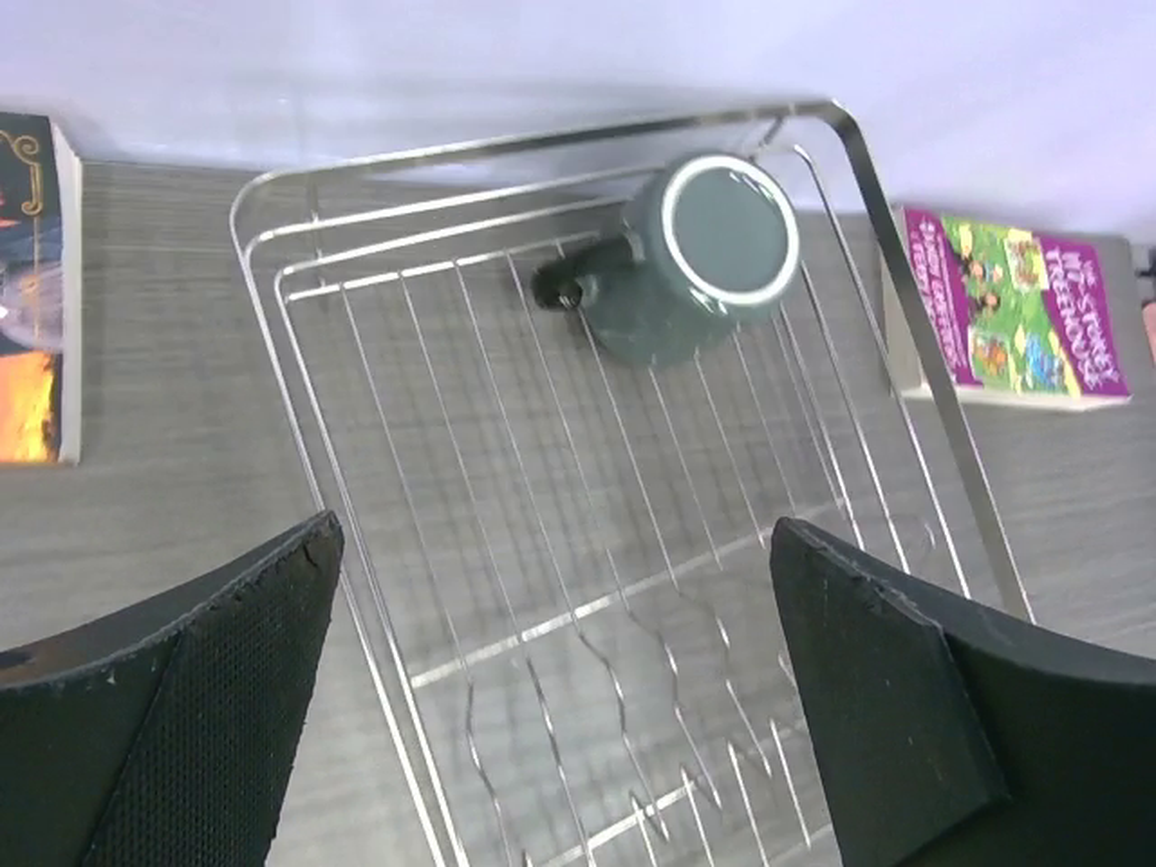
- Looking through the camera, which side of the purple book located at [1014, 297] does the mug not sit on, left or right?
= right
- To touch the mug and then the purple book, should the gripper travel to the left or right?
= right
